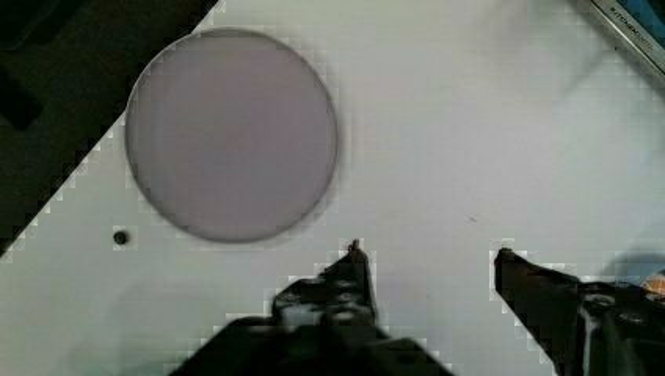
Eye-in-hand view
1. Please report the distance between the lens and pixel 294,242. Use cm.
Around 48.3 cm.
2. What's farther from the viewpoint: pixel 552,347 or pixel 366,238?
Pixel 366,238.
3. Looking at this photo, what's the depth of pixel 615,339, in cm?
Around 11.1 cm.
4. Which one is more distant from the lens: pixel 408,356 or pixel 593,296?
Pixel 593,296.
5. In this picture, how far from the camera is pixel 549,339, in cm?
Around 14.5 cm.
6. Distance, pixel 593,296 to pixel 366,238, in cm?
Around 36.4 cm.
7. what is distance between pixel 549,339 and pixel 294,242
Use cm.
Around 35.5 cm.
